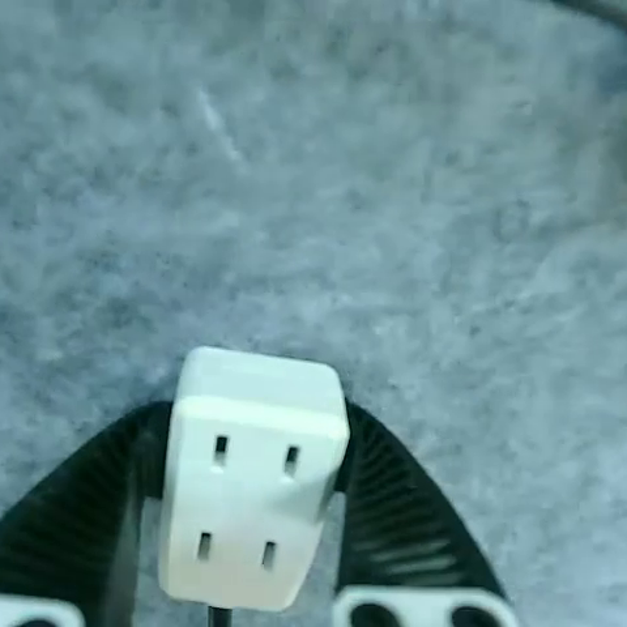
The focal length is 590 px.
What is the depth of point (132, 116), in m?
0.090
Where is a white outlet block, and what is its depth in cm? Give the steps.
Location: (257, 425)
Edge pixels: (166, 470), (331, 493)
Size in pixels = √((331 − 166)² + (493 − 470)²) = 167 px
Actual size ≈ 2.9 cm
Depth = focal length × actual size ÷ size in pixels = 590 × 2.9 ÷ 167 = 10.2 cm
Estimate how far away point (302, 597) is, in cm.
15.0
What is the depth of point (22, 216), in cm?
9.7
